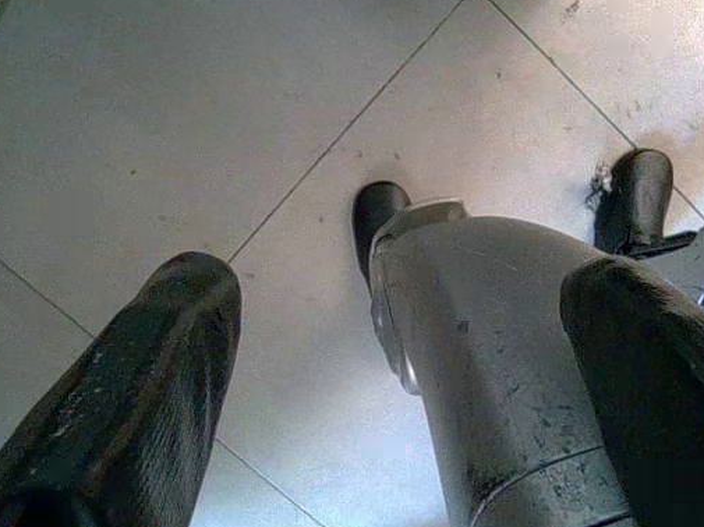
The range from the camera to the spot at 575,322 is 10 cm.
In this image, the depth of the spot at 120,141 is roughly 60 cm.
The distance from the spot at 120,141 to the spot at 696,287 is 57 cm.
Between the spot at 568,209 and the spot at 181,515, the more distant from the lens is the spot at 568,209.
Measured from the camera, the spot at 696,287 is 49 cm away.
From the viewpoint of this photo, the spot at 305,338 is 64 cm away.
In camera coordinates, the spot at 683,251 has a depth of 51 cm.
